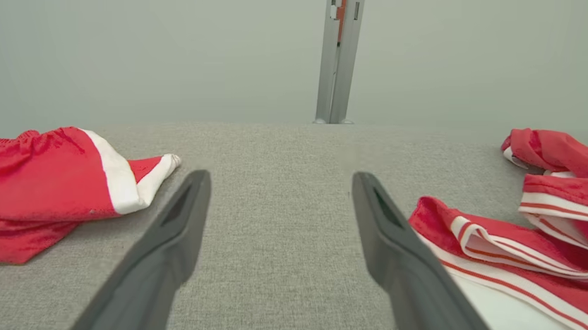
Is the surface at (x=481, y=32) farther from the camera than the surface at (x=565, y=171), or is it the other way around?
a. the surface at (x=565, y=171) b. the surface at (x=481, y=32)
b
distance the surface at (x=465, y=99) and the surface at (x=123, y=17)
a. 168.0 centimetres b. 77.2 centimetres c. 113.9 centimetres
b
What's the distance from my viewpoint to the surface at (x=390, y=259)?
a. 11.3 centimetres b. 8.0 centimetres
b
